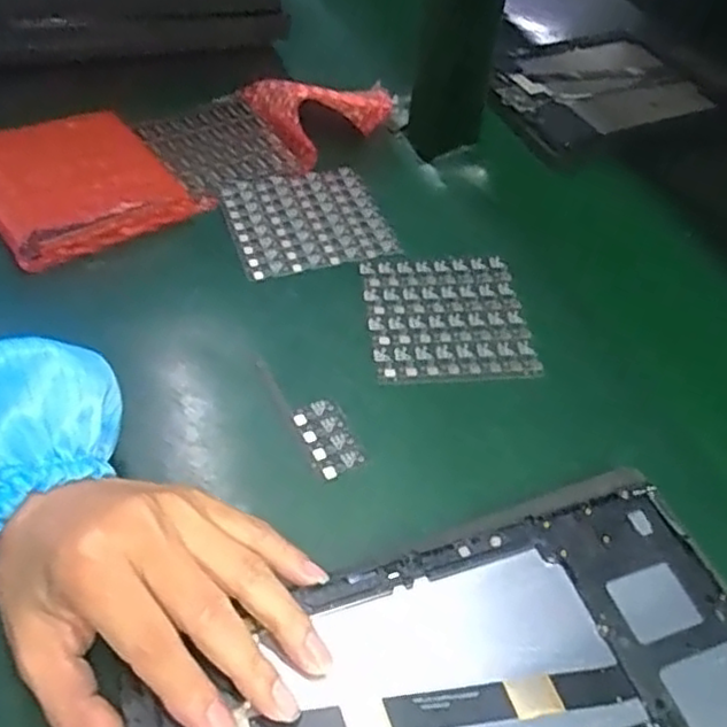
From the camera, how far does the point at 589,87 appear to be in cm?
66.4

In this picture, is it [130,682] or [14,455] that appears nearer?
[130,682]

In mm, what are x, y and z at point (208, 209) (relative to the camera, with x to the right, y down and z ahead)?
(-105, -105, 516)

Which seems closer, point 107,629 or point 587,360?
point 107,629

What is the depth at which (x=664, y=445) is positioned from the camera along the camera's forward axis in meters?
0.401

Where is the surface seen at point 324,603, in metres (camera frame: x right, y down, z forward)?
(-0.016, 0.096, 0.308)

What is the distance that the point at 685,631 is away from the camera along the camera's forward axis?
306mm

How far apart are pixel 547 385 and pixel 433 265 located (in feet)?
0.368

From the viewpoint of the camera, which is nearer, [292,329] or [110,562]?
[110,562]

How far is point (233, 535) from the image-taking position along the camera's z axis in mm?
303

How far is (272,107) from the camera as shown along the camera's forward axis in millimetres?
560

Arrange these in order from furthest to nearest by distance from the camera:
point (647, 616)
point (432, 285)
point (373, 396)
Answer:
point (432, 285), point (373, 396), point (647, 616)

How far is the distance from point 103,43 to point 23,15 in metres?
0.056

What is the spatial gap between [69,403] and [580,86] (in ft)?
1.725

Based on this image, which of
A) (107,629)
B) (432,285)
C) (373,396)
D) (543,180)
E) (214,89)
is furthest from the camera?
(214,89)

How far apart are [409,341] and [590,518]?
0.151 m

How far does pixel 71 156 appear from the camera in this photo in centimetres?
50.8

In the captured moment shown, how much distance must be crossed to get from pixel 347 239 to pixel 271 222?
53mm

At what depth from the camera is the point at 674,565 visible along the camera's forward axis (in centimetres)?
32.6

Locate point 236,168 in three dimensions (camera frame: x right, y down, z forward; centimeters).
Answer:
(-9.1, -14.0, 54.5)

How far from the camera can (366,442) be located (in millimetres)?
397

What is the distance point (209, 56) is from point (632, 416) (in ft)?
1.575

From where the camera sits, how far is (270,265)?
0.482 metres
